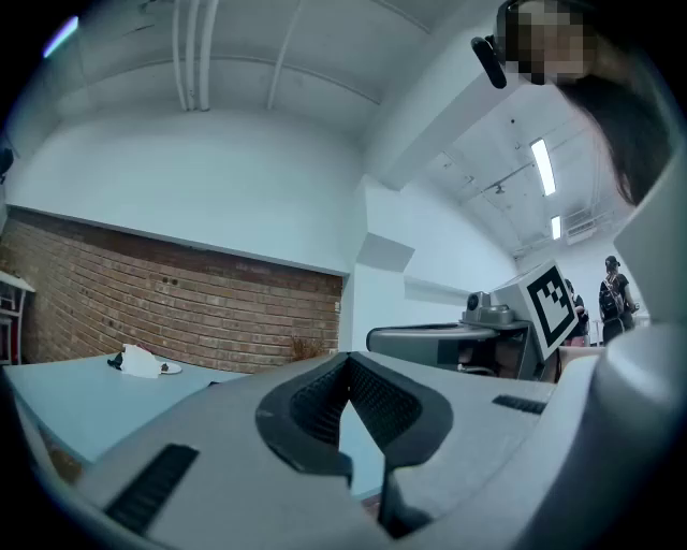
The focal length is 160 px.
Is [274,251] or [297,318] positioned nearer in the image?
[274,251]

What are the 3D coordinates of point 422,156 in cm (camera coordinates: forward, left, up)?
(95.4, -55.8, 84.8)

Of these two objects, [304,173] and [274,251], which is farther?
[304,173]

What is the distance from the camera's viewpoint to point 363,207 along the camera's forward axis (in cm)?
106.6

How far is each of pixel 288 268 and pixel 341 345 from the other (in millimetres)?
613

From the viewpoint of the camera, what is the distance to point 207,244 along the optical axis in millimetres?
737

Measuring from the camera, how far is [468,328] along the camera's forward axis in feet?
0.395

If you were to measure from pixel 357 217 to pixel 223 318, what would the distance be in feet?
3.502

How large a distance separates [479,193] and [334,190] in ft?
8.717

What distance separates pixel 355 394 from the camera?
0.094 meters

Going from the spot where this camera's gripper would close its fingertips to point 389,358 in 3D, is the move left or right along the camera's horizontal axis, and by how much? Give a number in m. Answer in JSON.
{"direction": "right", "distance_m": 0.021}

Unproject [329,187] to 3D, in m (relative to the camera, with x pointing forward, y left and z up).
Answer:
(1.206, 0.127, 0.693)

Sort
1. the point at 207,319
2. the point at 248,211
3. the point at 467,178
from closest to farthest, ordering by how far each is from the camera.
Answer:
the point at 207,319 → the point at 248,211 → the point at 467,178

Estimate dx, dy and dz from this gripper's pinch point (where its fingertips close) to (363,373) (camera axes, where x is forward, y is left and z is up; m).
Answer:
(-0.022, -0.003, -0.006)

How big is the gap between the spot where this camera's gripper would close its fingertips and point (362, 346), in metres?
0.882

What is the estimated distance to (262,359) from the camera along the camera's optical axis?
0.816 metres

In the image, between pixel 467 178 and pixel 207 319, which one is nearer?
pixel 207 319

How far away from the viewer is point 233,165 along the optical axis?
0.905 meters

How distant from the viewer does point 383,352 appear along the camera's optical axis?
13.1 centimetres

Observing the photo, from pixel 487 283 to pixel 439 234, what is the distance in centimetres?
131.8

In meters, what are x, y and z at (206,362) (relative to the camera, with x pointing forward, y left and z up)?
(0.671, 0.767, -0.493)

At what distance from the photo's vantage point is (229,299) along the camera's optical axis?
82.8cm

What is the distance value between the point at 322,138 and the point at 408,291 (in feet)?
5.802

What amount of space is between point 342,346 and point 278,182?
1212 millimetres

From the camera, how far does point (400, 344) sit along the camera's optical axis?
0.124 meters

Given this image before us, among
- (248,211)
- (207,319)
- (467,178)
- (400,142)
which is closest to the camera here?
(207,319)

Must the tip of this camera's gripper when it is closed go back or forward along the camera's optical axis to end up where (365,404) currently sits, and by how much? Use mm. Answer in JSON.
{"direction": "back", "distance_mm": 27}
